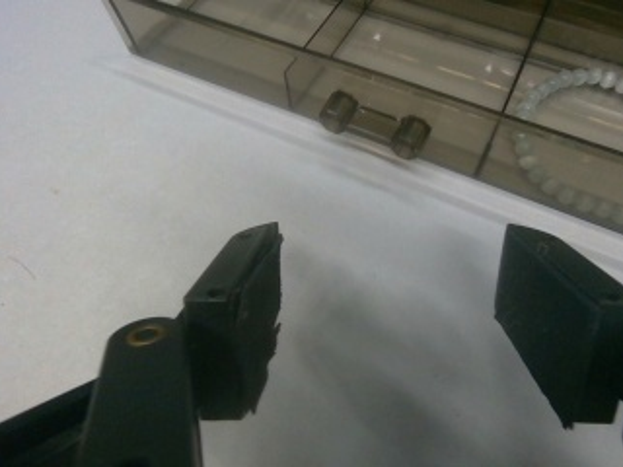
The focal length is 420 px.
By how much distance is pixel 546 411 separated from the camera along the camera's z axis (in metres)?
0.103

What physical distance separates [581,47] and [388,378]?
155mm

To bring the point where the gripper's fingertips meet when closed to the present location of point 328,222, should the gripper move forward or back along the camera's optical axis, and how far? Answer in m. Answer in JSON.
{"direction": "forward", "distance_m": 0.025}

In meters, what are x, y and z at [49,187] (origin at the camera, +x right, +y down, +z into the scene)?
(-0.089, -0.016, 0.151)

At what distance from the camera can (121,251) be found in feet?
0.449

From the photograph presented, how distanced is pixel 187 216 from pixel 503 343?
0.103 meters

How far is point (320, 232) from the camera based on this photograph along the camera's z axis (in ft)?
0.441

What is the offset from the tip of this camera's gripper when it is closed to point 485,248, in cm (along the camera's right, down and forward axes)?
(3.5, -0.2, 1.6)

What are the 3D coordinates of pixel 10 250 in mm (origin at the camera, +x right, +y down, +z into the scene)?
(-94, 5, 140)

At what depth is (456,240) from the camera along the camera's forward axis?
0.129m

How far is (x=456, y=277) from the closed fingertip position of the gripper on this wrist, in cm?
2.8

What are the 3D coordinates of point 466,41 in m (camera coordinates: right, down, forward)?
(0.066, -0.081, 0.173)

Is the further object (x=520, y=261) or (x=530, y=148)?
(x=530, y=148)

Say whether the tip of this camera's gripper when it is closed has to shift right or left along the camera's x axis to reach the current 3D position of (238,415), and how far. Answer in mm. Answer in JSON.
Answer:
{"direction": "left", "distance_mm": 31}

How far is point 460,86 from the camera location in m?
0.161

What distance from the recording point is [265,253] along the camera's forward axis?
0.083 metres

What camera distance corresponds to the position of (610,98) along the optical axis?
15.2 centimetres

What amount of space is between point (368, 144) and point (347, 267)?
0.049 metres

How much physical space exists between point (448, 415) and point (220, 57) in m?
0.137

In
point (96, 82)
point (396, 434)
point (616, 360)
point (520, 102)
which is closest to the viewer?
point (616, 360)

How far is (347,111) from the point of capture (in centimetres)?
13.5

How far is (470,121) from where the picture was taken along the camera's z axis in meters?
0.119

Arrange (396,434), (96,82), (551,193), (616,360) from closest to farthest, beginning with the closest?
(616,360) → (396,434) → (551,193) → (96,82)

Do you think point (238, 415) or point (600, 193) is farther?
point (600, 193)

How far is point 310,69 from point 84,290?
9.6cm

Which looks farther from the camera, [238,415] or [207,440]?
[207,440]

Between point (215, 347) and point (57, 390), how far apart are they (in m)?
0.074
